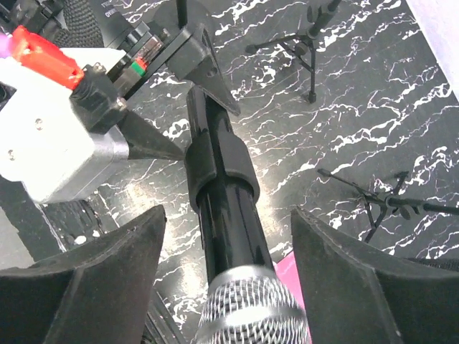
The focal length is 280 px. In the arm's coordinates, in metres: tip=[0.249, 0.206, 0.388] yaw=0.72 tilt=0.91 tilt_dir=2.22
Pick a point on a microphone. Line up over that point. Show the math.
Microphone: at (224, 168)
Going straight down, the gripper lands at: (210, 194)
Gap right in the image ≈ 0.001 m
Gap up in the image ≈ 0.026 m
Image right, in the arm's axes = (cos(yaw), sin(yaw)) = (cos(0.72), sin(0.72)) = (0.752, 0.659)
Image up, in the arm's axes = (-sin(yaw), cos(yaw)) = (-0.659, 0.752)
Move = gap right × image right + gap up × image up = 0.001 × (0.752, 0.659) + 0.026 × (-0.659, 0.752) = (-0.016, 0.020) m
Goal = tip + move = (0.249, 0.206) + (-0.016, 0.020) = (0.233, 0.226) m
Length of the move = √((-0.016)² + 0.020²) = 0.026 m
Lined up before the move (within 0.02 m)? 0.026 ≥ 0.02, so no
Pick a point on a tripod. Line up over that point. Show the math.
Tripod: at (410, 208)
Going straight down, the gripper lands at: (210, 194)
Gap right in the image ≈ 0.275 m
Gap up in the image ≈ -0.015 m
Image right, in the arm's axes = (cos(yaw), sin(yaw)) = (cos(0.72), sin(0.72)) = (0.752, 0.659)
Image up, in the arm's axes = (-sin(yaw), cos(yaw)) = (-0.659, 0.752)
Move = gap right × image right + gap up × image up = 0.275 × (0.752, 0.659) + (-0.015) × (-0.659, 0.752) = (0.217, 0.170) m
Goal = tip + move = (0.249, 0.206) + (0.217, 0.170) = (0.466, 0.376) m
Length of the move = √(0.217² + 0.170²) = 0.276 m
Lined up before the move (within 0.02 m)? 0.276 ≥ 0.02, so no
